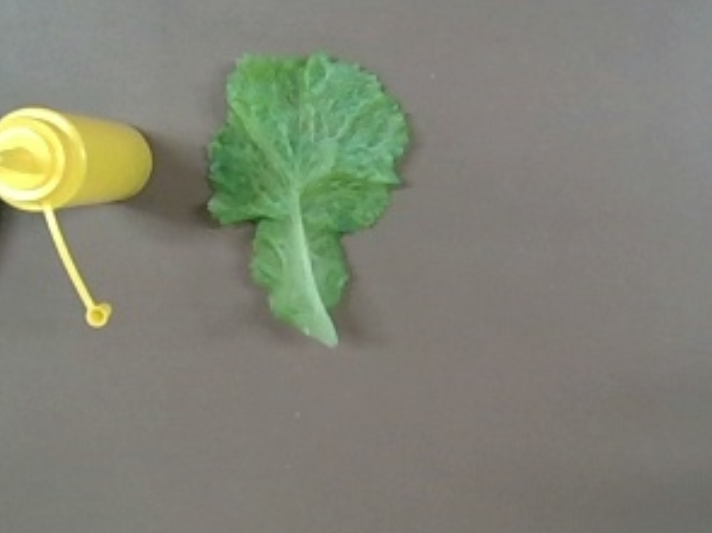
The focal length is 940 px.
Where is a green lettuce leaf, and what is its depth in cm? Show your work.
Pixel: (310, 148)
Edge pixels: (255, 278), (341, 60)
Apparent size = sqrt((341 - 255)**2 + (278 - 60)**2) = 234 px
Actual size ~ 13.8 cm
Depth = focal length * actual size / apparent size = 940 * 13.8 / 234 = 55.4 cm
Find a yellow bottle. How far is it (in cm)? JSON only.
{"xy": [47, 160], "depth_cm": 41.5}
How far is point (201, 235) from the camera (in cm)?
57.1
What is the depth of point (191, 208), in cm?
56.9
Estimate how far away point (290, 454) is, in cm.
58.7
